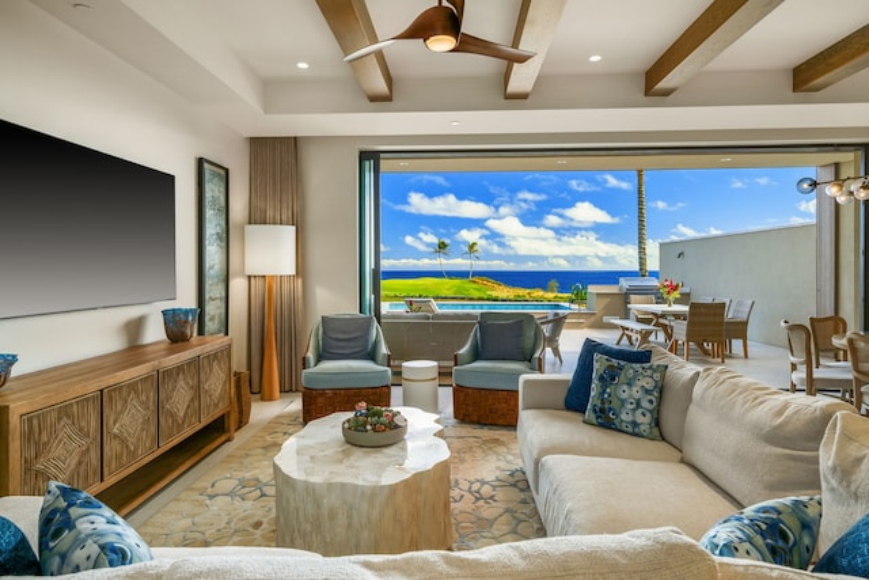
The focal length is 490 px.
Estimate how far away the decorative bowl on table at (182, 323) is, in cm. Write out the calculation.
Edges: (161, 314), (198, 314)
True size: about 25.4 cm
Size in the image = 198 - 161 = 37 px
Distance from the camera = focal length * true size / size in the image = 490 * 25.4 / 37 = 336.4 cm
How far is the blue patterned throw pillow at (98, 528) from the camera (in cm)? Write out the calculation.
Edges: (37, 553), (151, 553)
True size: about 21.0 cm
Size in the image = 151 - 37 = 114 px
Distance from the camera = focal length * true size / size in the image = 490 * 21.0 / 114 = 90.3 cm
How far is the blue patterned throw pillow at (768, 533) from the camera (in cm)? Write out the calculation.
Edges: (703, 535), (814, 552)
True size: about 22.6 cm
Size in the image = sqrt((814 - 703)^2 + (552 - 535)^2) = 112 px
Distance from the camera = focal length * true size / size in the image = 490 * 22.6 / 112 = 98.9 cm
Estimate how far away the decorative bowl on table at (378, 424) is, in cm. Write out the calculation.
Edges: (341, 424), (408, 424)
True size: about 32.7 cm
Size in the image = 408 - 341 = 67 px
Distance from the camera = focal length * true size / size in the image = 490 * 32.7 / 67 = 239.1 cm
